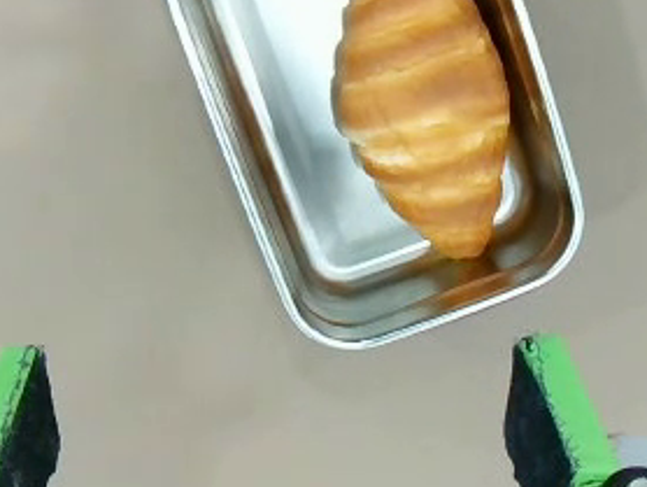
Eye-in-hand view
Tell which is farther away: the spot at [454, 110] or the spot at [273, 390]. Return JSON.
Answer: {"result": "spot at [273, 390]"}
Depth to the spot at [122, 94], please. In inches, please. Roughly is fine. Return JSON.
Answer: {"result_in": 14}
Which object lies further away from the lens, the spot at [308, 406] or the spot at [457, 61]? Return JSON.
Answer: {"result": "spot at [308, 406]"}
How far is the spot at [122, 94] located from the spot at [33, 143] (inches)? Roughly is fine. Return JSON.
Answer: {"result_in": 2}
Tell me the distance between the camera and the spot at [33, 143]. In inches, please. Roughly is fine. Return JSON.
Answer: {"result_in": 15}
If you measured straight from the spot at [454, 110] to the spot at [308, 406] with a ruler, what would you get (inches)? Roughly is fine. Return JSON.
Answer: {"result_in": 7}
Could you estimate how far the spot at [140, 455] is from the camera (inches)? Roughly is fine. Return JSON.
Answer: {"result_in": 17}
